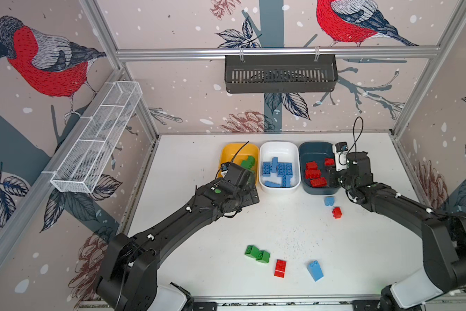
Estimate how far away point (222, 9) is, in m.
0.86
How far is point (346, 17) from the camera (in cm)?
88.2
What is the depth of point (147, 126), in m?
1.21
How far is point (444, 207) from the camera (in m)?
0.95
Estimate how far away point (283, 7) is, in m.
0.86
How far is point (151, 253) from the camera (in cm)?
43.8
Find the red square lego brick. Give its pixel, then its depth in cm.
(310, 165), 107.6 cm
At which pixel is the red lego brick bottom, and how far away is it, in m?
(279, 270), 0.823 m
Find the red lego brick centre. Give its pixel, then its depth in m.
(319, 182), 1.028 m
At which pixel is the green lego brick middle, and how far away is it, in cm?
(251, 251), 85.0 cm
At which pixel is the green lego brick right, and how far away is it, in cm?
(263, 256), 83.7 cm
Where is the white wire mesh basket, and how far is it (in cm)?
(77, 172), 70.8 cm
